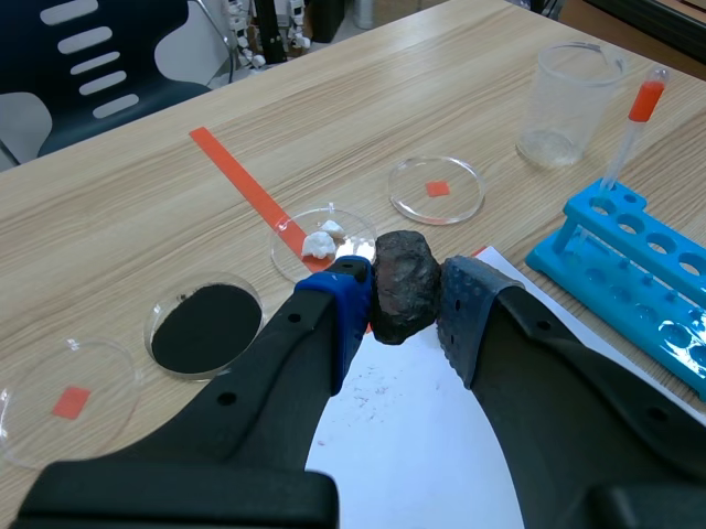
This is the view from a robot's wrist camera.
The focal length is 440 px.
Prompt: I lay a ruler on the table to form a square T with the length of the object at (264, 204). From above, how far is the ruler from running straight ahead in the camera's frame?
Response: ~53°

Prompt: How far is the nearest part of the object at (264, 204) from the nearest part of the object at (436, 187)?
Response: ~12.2 cm

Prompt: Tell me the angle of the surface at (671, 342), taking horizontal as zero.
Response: ~2°

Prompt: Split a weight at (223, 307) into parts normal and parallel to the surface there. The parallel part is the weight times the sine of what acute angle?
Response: ~2°

